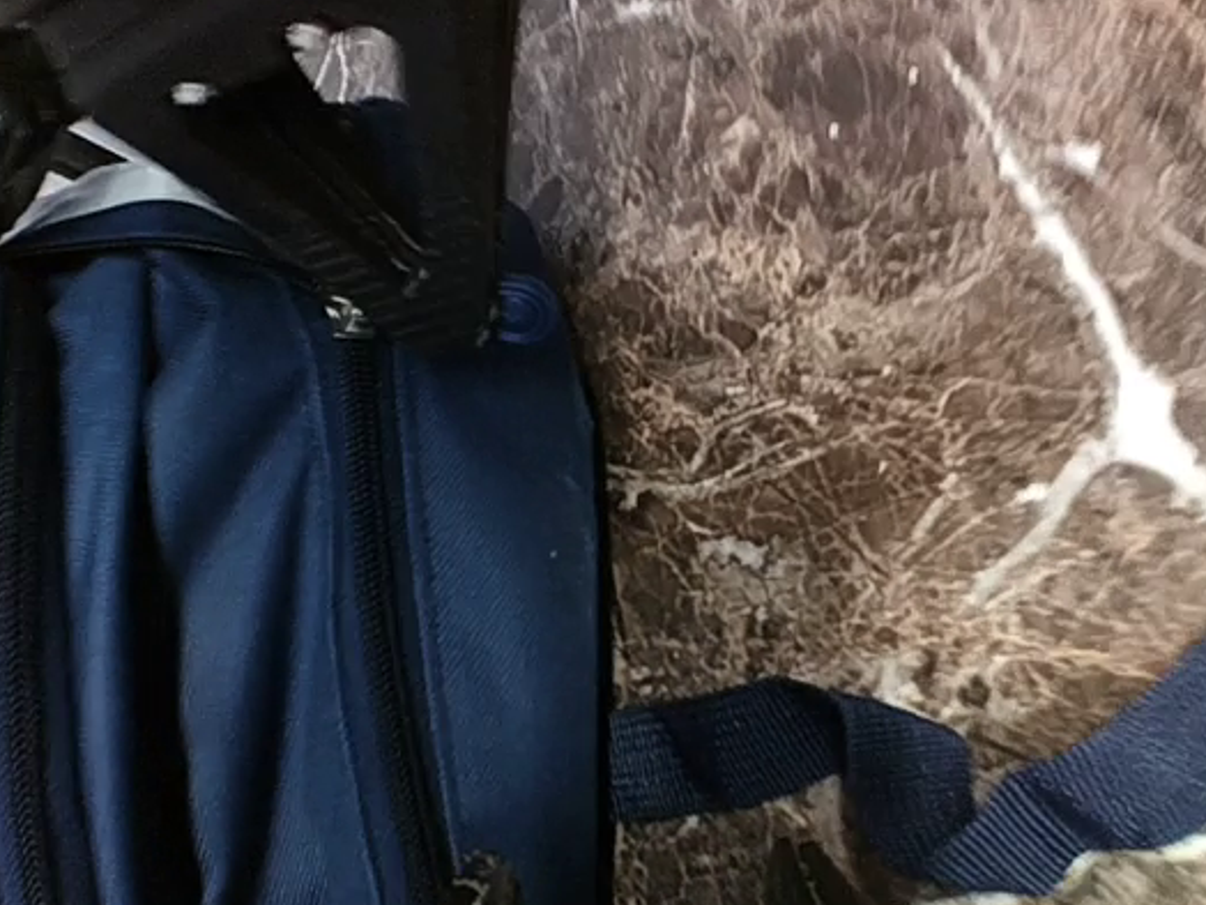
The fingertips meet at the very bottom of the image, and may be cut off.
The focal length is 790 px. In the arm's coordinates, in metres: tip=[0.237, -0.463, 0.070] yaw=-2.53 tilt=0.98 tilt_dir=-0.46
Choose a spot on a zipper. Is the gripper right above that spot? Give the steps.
Zipper: pixel (362, 599)
Spot straight below the gripper: (810, 845)
Offset right in the image ≈ -0.051 m
Offset up in the image ≈ 0.043 m
Image right, in the arm's axes = (cos(yaw), sin(yaw)) = (cos(-2.53), sin(-2.53)) = (-0.819, -0.574)
Image up, in the arm's axes = (-sin(yaw), cos(yaw)) = (0.574, -0.819)
Move = offset right × image right + offset up × image up = -0.051 × (-0.819, -0.574) + 0.043 × (0.574, -0.819) = (0.066, -0.006) m
New position = tip + move = (0.237, -0.463) + (0.066, -0.006) = (0.303, -0.469) m
Length of the move = √(0.066² + (-0.006)²) = 0.066 m
Lined up (within 0.02 m)? 0.066 ≥ 0.02, so no
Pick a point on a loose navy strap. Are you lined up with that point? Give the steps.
Loose navy strap: pixel (914, 791)
Spot straight below the gripper: (810, 845)
Offset right in the image ≈ 0.021 m
Offset up in the image ≈ 0.009 m
Image right, in the arm's axes = (cos(yaw), sin(yaw)) = (cos(-2.53), sin(-2.53)) = (-0.819, -0.574)
Image up, in the arm's axes = (-sin(yaw), cos(yaw)) = (0.574, -0.819)
Move = offset right × image right + offset up × image up = 0.021 × (-0.819, -0.574) + 0.009 × (0.574, -0.819) = (-0.012, -0.019) m
New position = tip + move = (0.237, -0.463) + (-0.012, -0.019) = (0.225, -0.482) m
Length of the move = √((-0.012)² + (-0.019)²) = 0.022 m
Lined up (within 0.02 m)? 0.022 ≥ 0.02, so no
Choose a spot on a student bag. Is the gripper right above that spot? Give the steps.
Student bag: pixel (212, 599)
Spot straight below the gripper: (810, 845)
Offset right in the image ≈ -0.064 m
Offset up in the image ≈ 0.040 m
Image right, in the arm's axes = (cos(yaw), sin(yaw)) = (cos(-2.53), sin(-2.53)) = (-0.819, -0.574)
Image up, in the arm's axes = (-sin(yaw), cos(yaw)) = (0.574, -0.819)
Move = offset right × image right + offset up × image up = -0.064 × (-0.819, -0.574) + 0.040 × (0.574, -0.819) = (0.075, 0.004) m
New position = tip + move = (0.237, -0.463) + (0.075, 0.004) = (0.312, -0.459) m
Length of the move = √(0.075² + 0.004²) = 0.075 m
Lined up (within 0.02 m)? 0.075 ≥ 0.02, so no
